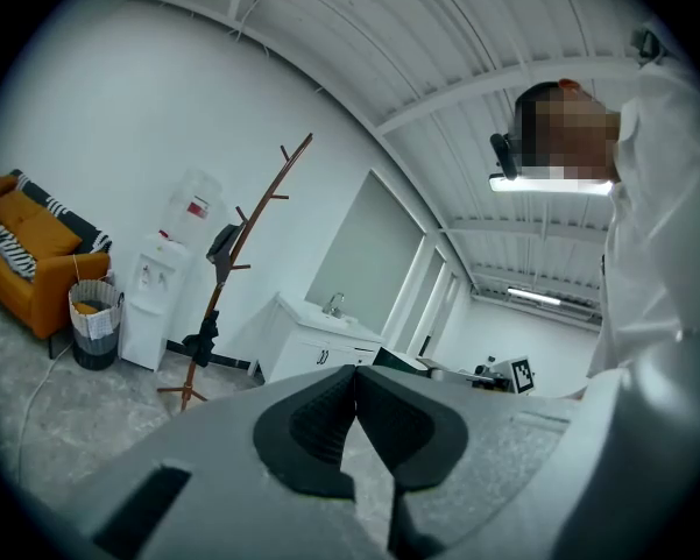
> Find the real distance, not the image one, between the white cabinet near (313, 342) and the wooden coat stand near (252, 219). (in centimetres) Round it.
91
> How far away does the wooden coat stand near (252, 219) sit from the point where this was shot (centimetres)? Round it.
75
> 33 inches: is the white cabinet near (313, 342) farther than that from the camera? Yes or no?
yes
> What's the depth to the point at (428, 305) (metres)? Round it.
3.45
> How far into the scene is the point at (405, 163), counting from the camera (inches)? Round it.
73
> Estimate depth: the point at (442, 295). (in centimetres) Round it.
344
